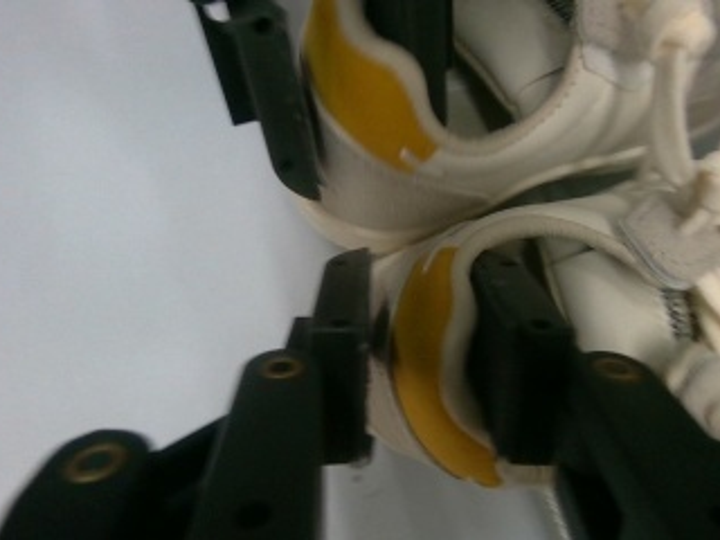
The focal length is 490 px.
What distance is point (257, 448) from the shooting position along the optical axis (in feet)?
0.187

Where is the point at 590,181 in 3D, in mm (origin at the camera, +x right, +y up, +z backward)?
(54, 21, -113)

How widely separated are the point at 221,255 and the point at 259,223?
0.016m

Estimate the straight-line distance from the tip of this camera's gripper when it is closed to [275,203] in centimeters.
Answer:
6.9

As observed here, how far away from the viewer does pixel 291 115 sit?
3.54 inches

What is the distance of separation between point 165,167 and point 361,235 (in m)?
0.075

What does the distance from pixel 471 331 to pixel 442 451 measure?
0.074ft

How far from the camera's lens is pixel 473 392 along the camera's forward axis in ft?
0.283

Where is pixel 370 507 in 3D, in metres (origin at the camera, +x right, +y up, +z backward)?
(0.003, -0.073, -0.150)

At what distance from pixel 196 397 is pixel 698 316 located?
131 mm

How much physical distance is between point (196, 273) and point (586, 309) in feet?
0.365

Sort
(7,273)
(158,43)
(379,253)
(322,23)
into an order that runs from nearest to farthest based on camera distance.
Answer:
(322,23) < (379,253) < (7,273) < (158,43)

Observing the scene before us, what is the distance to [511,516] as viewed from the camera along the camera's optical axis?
159 millimetres

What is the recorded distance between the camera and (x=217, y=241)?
154 millimetres

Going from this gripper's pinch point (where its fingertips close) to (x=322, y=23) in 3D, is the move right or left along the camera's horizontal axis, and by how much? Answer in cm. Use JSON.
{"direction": "left", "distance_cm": 1.8}

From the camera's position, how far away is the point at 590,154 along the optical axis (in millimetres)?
105

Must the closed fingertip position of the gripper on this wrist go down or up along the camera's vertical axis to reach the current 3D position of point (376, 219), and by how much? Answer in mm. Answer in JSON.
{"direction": "up", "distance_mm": 20}

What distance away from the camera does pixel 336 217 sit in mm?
119

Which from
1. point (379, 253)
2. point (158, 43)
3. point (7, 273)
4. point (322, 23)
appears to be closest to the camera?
point (322, 23)

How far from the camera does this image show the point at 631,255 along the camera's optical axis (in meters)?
0.094

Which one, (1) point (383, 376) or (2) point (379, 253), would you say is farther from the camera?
(2) point (379, 253)

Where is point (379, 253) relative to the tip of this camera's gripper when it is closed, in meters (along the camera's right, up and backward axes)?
(-0.007, 0.013, -0.007)

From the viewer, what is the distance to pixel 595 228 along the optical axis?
8.5 centimetres

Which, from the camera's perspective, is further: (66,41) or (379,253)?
(66,41)

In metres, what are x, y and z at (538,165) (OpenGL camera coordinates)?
(0.038, 0.022, -0.102)

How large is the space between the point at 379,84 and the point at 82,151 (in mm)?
108

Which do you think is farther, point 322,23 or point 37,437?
point 37,437
